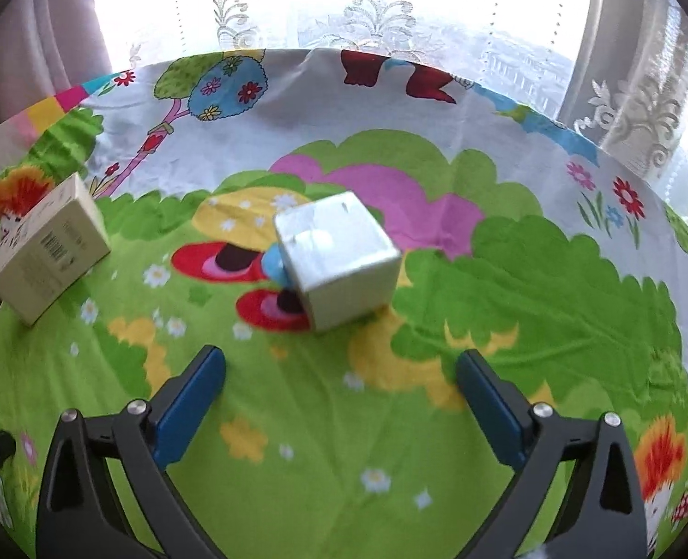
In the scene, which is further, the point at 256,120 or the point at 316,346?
the point at 256,120

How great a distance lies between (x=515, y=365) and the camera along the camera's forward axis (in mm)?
113

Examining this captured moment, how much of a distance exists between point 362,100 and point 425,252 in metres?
0.141

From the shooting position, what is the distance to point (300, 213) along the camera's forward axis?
0.386 feet

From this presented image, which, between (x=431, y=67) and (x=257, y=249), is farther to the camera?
(x=431, y=67)

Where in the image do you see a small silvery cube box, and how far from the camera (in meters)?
[338, 266], 0.101 meters

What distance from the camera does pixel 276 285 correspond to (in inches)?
5.39

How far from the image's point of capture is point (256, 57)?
21.4 centimetres

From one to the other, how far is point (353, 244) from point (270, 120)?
179 millimetres

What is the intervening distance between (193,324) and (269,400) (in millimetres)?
53

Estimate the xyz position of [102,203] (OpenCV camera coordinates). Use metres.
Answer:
(-0.216, -0.065, 0.178)

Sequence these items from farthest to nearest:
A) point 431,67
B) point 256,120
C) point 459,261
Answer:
1. point 256,120
2. point 431,67
3. point 459,261

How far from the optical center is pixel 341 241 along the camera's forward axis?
10.9cm

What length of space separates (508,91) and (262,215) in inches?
9.54

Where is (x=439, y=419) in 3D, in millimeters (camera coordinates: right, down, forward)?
(39, 58, 102)

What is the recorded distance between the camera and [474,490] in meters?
0.082

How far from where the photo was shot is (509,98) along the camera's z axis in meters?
0.176

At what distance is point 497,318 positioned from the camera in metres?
0.126
